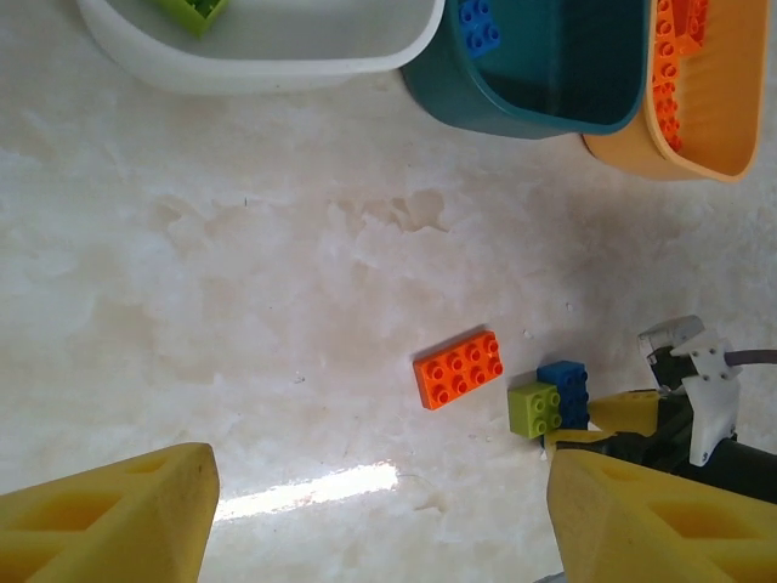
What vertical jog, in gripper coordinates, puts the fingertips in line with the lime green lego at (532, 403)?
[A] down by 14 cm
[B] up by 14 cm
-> A
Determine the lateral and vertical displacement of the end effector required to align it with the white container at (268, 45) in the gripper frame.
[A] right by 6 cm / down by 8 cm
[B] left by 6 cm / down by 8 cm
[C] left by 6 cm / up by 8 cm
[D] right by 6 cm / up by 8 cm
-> C
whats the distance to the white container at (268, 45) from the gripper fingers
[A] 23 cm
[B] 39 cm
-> A
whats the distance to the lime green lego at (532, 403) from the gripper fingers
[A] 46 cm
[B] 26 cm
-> B
